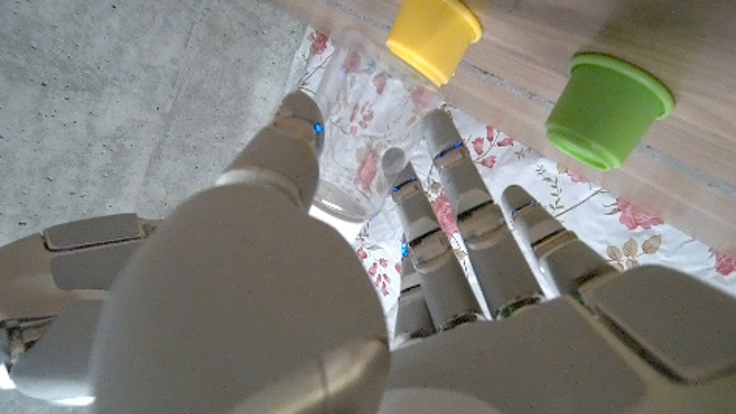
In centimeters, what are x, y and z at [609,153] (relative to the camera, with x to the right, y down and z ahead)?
(10.9, -2.2, 14.9)

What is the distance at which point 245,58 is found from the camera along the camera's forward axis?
80.3 cm

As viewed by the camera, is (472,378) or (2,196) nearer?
(472,378)

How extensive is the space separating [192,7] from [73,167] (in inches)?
13.54

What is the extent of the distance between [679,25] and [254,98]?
2.786ft

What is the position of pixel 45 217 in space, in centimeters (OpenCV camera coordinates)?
(-58.8, 2.2, 69.8)

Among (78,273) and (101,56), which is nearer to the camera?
(78,273)

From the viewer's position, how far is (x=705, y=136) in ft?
0.498

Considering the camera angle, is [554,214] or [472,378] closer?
[472,378]

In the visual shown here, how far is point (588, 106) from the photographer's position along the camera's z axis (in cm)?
14.9

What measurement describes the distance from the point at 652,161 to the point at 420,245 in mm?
203

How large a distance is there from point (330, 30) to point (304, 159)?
23.99 inches

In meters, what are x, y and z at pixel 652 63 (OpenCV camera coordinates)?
(0.109, -0.051, 0.128)

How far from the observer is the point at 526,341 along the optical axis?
59 mm

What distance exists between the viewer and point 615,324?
58 millimetres

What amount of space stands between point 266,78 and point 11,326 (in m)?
0.759

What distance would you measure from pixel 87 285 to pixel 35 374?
2.20 inches

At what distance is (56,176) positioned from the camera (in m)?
0.683

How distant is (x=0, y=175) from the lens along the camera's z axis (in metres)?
0.634

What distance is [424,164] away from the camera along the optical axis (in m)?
0.614

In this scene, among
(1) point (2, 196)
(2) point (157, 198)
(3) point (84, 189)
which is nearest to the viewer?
(1) point (2, 196)

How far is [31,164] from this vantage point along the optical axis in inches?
25.69

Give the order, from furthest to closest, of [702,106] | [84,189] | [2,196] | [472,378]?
1. [84,189]
2. [2,196]
3. [702,106]
4. [472,378]
